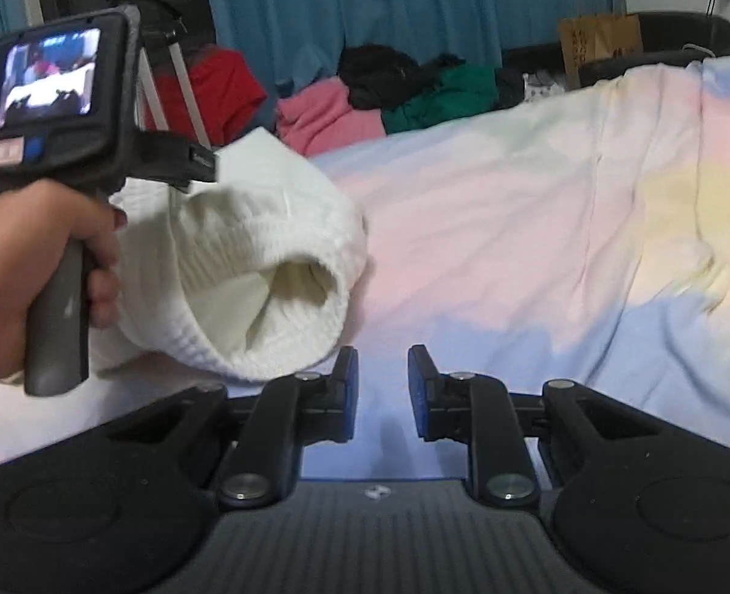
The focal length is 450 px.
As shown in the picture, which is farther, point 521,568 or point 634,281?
point 634,281

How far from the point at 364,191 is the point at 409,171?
0.181ft

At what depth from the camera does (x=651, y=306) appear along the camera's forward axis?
0.694 feet

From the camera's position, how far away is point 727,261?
222 mm

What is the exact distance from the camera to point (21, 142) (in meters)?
0.142

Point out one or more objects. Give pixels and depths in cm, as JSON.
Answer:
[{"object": "pastel bed", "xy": [583, 211], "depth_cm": 31.2}]

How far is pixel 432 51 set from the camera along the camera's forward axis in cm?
140.9

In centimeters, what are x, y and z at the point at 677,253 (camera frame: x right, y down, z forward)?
(20.1, -2.4, 24.1)

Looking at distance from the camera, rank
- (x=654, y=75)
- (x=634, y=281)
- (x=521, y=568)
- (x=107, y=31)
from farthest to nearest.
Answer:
(x=654, y=75), (x=634, y=281), (x=107, y=31), (x=521, y=568)

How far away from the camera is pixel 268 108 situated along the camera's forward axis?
1.294m

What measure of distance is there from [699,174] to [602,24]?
3.848 feet

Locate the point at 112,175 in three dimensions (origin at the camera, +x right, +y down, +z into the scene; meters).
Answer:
(-0.105, -0.048, 0.161)

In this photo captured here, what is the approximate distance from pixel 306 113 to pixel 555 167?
1.004m

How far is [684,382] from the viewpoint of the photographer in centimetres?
16.3

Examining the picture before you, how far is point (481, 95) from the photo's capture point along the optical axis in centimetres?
100.0

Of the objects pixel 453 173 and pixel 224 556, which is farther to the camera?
pixel 453 173

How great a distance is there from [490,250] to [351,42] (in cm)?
136.3

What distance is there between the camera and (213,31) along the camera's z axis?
4.337ft
